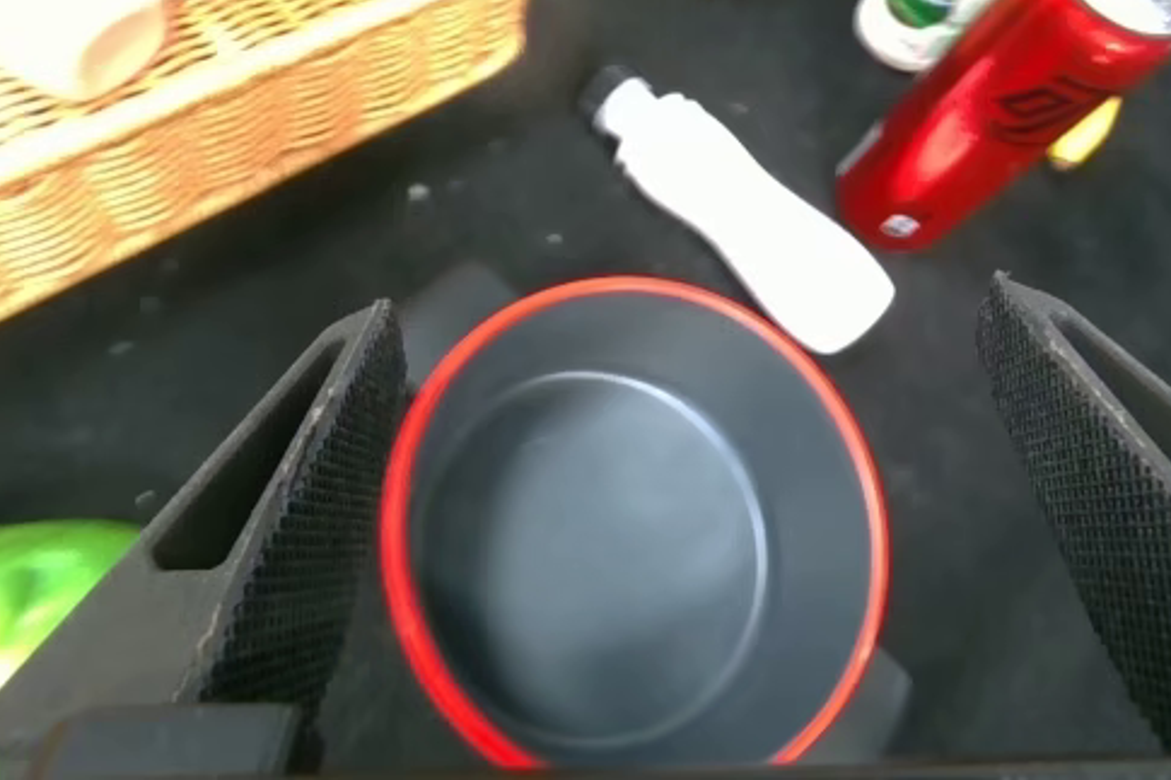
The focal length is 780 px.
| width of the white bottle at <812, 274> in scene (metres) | 0.04 |
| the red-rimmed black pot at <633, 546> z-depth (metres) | 0.28 |
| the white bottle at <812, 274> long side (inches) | 6 |
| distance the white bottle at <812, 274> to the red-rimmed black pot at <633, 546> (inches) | 5 |
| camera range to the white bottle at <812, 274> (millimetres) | 309 |
